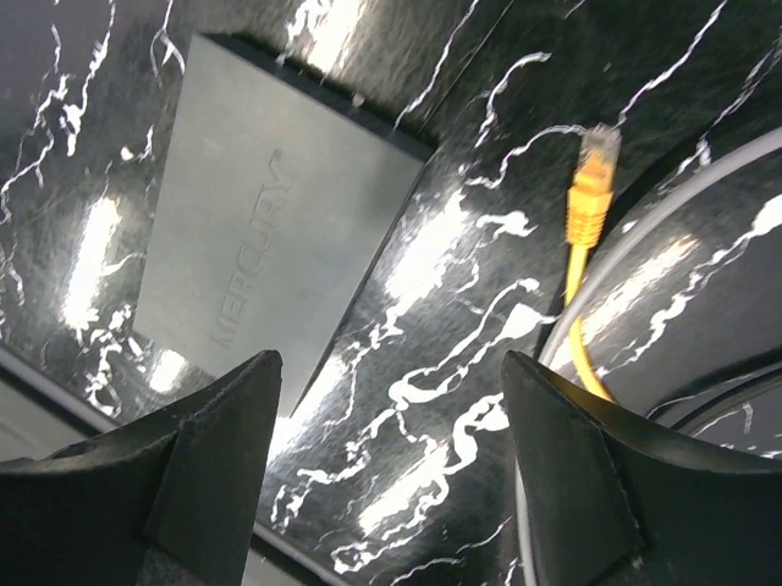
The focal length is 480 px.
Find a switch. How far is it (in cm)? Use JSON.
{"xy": [255, 232], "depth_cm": 20.8}
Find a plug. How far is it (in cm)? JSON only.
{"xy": [591, 183], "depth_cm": 17.8}
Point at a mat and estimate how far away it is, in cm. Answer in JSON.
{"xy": [452, 305], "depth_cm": 23.0}
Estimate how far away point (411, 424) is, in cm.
27.2
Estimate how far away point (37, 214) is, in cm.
27.1
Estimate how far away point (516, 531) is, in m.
0.291
